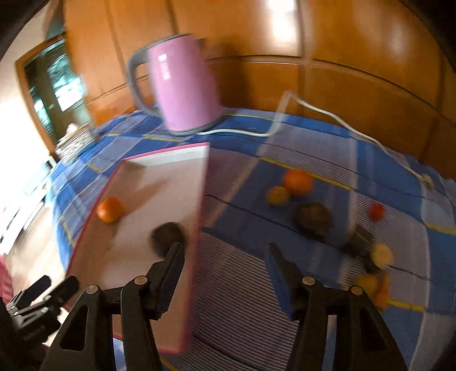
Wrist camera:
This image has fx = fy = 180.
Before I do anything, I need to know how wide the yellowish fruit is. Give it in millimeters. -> 31 millimetres.
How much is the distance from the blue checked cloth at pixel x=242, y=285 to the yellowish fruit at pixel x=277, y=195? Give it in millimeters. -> 116 millimetres.
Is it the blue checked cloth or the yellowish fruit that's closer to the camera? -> The blue checked cloth.
